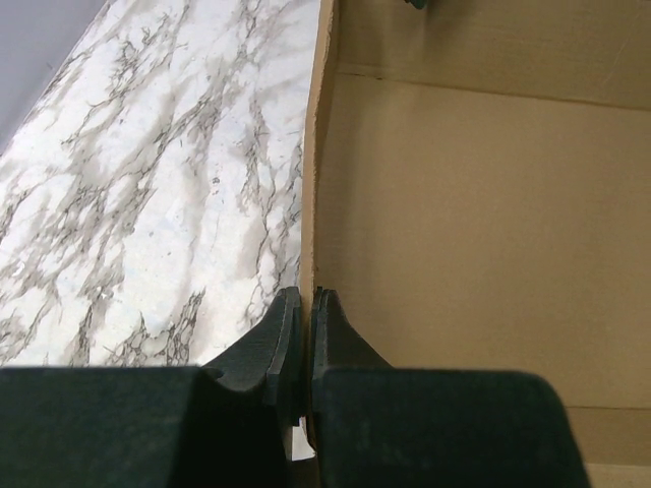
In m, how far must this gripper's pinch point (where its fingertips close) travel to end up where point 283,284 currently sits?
0.163

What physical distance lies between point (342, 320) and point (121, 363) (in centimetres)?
27.7

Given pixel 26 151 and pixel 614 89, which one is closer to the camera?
pixel 614 89

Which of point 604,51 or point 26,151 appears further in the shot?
point 26,151

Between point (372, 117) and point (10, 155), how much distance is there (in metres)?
0.440

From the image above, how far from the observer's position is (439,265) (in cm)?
21.4

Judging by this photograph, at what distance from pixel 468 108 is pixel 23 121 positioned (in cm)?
49.8

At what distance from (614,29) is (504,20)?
5.9cm

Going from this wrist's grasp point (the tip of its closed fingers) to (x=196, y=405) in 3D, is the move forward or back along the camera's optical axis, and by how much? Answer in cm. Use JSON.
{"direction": "back", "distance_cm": 11.1}

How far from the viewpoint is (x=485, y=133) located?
24.1 cm

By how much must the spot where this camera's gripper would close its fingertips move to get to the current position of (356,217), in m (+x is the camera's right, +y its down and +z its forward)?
(0.022, -0.036, 0.067)

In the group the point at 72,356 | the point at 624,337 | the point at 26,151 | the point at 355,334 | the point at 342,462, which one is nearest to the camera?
the point at 342,462

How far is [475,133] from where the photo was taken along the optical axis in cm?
24.0

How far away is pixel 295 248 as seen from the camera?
318 millimetres

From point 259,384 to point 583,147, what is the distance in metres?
0.263

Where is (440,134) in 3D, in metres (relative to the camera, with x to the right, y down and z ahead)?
(0.067, -0.068, 0.237)

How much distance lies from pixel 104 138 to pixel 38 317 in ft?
0.629

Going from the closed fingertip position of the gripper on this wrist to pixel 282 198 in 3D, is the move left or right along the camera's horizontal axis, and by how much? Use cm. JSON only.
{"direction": "left", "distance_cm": 3.3}

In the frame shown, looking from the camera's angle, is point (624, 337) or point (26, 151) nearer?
point (624, 337)

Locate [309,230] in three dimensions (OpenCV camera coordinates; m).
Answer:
(-0.007, -0.007, 0.143)

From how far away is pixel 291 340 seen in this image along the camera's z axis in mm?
96

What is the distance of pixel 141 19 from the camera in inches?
19.06

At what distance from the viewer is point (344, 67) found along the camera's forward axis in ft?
0.779

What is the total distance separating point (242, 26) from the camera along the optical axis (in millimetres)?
435

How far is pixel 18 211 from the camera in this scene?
407mm

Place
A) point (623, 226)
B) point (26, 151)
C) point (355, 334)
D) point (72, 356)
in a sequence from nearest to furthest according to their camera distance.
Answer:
point (355, 334) < point (623, 226) < point (72, 356) < point (26, 151)

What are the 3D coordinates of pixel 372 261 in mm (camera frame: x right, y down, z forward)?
(23, 7, 211)
